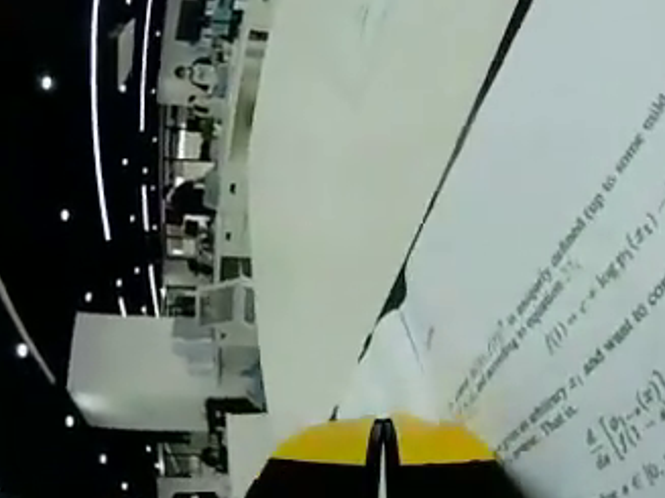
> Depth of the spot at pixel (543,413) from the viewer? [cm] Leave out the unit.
8.1
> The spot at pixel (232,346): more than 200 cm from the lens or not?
yes
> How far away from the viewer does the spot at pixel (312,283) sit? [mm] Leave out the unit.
334
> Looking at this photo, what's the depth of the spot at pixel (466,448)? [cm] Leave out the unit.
9.3
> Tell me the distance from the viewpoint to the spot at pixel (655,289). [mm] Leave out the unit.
57
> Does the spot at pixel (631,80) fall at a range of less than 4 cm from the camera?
no
